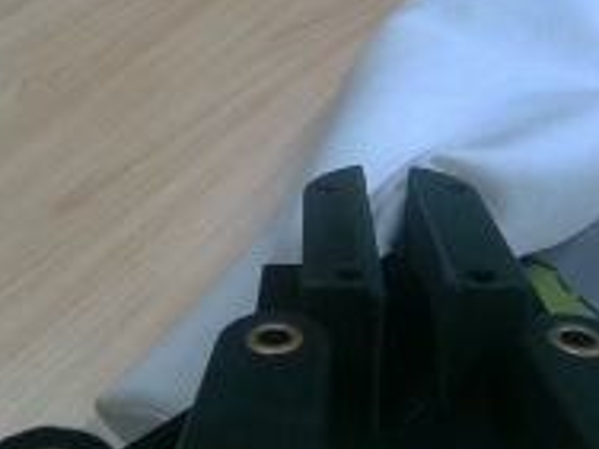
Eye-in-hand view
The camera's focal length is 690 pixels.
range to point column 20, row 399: 19 centimetres
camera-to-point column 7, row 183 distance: 24 centimetres
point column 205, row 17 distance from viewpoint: 30 centimetres
